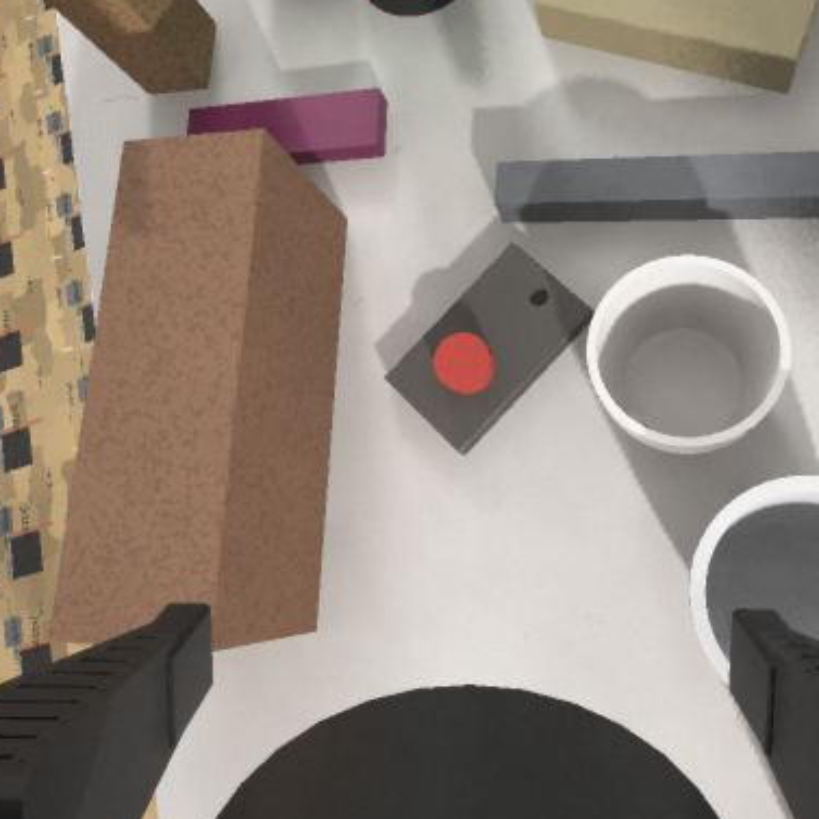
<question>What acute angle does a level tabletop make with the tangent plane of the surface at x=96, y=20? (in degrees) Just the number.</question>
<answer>90</answer>
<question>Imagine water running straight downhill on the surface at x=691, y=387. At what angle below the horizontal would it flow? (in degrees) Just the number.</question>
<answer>0</answer>
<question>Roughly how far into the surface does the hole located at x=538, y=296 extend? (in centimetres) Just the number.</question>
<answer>0.4</answer>
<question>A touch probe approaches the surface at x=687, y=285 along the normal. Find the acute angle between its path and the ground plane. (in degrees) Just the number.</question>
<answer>4</answer>
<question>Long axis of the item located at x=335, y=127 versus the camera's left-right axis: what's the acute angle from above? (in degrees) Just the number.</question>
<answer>2</answer>
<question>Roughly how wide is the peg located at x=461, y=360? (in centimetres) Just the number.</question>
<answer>2.1</answer>
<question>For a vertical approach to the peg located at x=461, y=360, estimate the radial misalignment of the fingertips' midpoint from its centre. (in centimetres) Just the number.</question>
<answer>9.1</answer>
